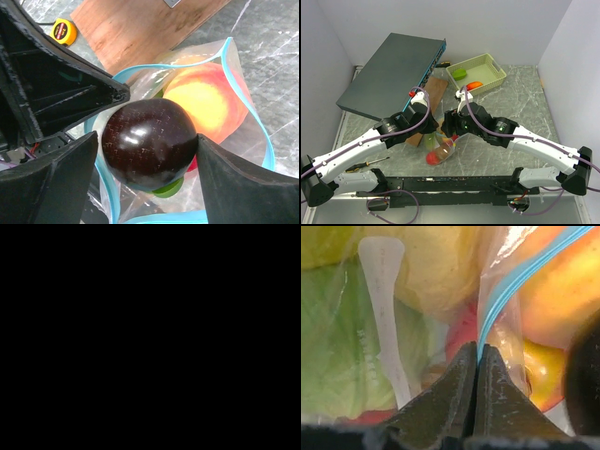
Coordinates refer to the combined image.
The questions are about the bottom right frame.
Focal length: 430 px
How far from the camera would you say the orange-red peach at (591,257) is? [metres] 0.153
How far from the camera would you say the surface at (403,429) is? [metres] 0.080
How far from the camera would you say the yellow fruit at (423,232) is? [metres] 0.197
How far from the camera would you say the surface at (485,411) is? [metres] 0.088
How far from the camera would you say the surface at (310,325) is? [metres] 0.301
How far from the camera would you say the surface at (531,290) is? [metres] 0.163
